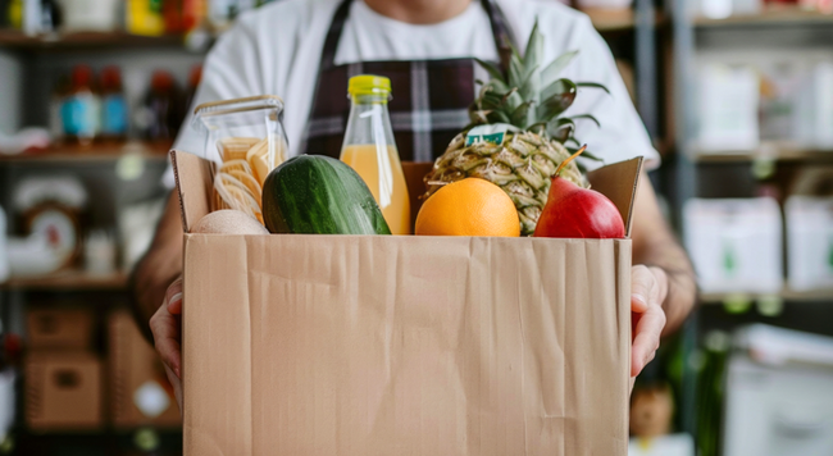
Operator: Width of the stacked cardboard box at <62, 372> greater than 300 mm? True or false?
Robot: False.
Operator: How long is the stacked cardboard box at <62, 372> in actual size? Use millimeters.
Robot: 269 mm.
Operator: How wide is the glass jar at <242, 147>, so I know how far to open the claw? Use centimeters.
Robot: 8.8 cm.
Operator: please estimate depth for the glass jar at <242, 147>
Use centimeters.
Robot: 64.3 cm.
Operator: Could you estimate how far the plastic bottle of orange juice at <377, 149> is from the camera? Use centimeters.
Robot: 69.6 cm.
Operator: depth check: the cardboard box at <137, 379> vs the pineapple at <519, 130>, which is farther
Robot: The cardboard box.
